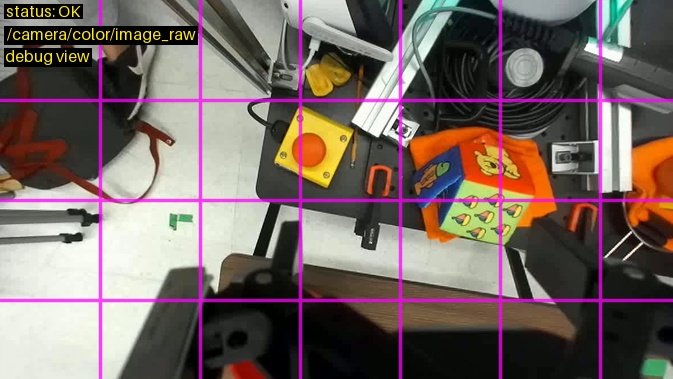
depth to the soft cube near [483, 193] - 0.45m
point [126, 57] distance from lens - 1.20m
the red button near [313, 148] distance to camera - 0.48m
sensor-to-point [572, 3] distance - 0.44m
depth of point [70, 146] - 1.23m
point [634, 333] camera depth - 0.08m
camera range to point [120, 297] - 1.37m
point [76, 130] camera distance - 1.21m
